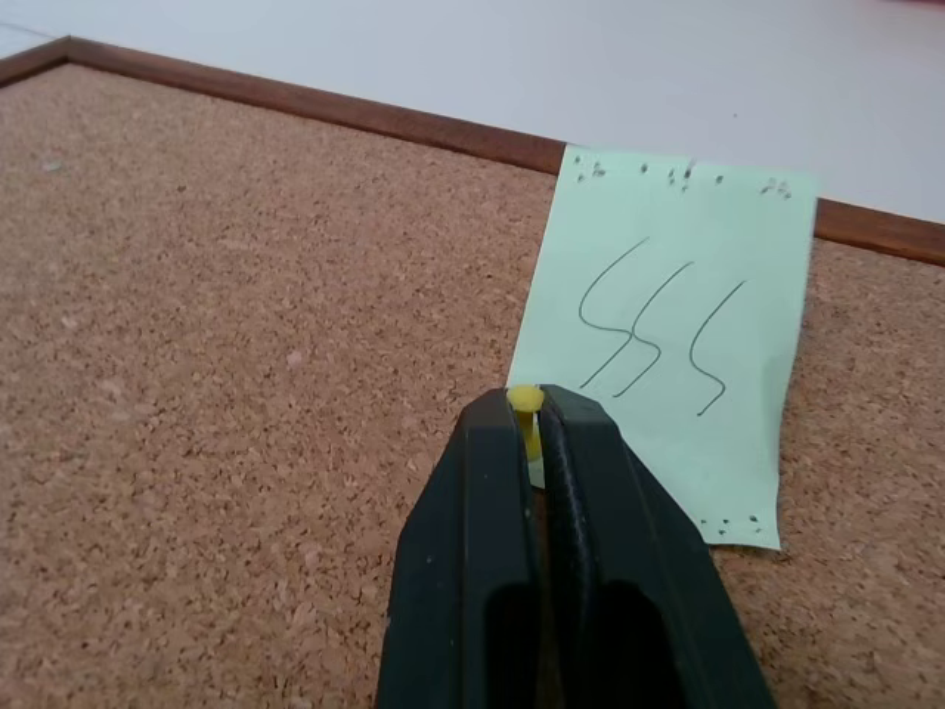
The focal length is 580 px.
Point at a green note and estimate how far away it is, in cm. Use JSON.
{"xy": [665, 310], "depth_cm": 11.4}
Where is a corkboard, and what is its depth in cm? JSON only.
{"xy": [260, 303], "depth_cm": 13.2}
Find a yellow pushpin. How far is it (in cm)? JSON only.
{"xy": [526, 398], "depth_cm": 9.6}
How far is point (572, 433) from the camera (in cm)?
8.0
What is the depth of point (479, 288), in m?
0.14
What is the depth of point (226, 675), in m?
0.08
